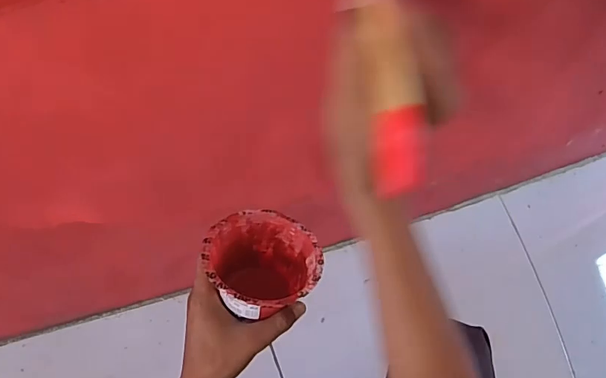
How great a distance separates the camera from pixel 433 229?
927 millimetres

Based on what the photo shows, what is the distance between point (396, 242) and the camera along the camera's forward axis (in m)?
0.329

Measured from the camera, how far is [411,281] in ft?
1.070

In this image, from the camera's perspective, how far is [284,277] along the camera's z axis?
41.9 centimetres

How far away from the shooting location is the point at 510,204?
99.0 cm

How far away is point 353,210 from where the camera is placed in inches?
13.08

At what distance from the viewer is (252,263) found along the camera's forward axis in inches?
16.28

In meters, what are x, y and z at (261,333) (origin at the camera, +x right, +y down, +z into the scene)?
(-0.032, 0.116, 0.355)

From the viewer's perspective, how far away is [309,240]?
385 mm

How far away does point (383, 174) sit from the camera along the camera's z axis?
206mm
